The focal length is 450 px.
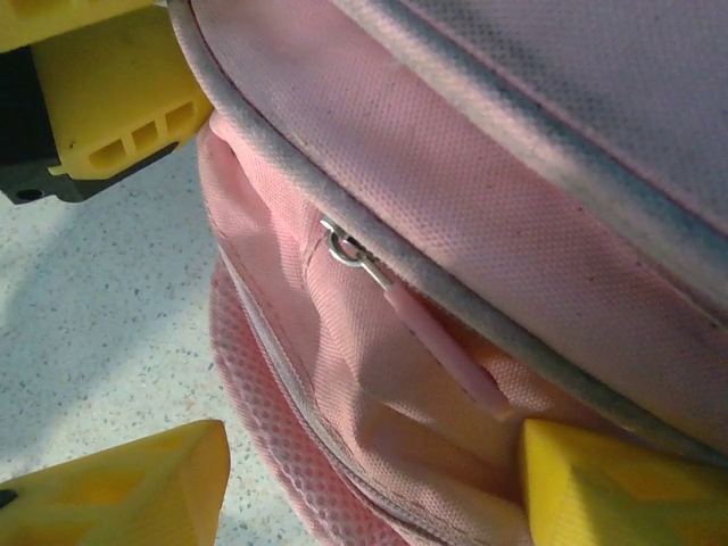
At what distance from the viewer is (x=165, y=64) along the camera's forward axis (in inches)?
4.80

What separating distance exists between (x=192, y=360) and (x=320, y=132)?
0.626 ft

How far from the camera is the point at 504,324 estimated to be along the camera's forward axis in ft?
0.23

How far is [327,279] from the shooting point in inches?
3.57

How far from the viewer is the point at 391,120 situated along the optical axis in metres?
0.07

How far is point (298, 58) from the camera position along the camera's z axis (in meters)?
0.08

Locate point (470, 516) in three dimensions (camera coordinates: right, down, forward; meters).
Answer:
(0.021, 0.049, 0.090)

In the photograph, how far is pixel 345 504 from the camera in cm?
11.6

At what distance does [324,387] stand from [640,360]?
0.06 m

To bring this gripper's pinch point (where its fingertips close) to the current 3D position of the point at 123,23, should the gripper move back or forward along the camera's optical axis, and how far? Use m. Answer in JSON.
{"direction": "forward", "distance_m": 0.026}

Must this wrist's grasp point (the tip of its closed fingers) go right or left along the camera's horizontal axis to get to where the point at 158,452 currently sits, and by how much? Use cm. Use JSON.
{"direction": "left", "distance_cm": 3.7}

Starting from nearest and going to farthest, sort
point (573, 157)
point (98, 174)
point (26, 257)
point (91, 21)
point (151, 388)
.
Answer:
1. point (573, 157)
2. point (91, 21)
3. point (98, 174)
4. point (151, 388)
5. point (26, 257)

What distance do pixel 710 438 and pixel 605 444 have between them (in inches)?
0.59

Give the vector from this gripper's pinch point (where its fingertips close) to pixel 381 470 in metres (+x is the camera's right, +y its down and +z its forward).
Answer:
(0.002, 0.006, 0.001)

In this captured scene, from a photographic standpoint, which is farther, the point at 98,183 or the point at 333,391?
the point at 98,183

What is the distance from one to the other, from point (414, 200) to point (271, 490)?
0.18 m

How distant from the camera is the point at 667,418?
0.07 meters

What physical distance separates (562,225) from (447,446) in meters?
0.05

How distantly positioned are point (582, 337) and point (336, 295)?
0.149 feet

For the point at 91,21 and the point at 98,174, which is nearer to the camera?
the point at 91,21

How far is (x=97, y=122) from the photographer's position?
0.11 m

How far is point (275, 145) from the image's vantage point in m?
0.08

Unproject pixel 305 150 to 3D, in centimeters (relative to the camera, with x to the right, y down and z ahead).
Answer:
(-1.0, -2.2, 7.6)

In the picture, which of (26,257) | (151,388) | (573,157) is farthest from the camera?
(26,257)

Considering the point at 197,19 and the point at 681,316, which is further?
the point at 197,19

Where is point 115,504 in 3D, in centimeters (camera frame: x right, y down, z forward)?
(-3.5, 3.2, 6.2)

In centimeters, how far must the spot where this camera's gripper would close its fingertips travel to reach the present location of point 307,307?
3.3
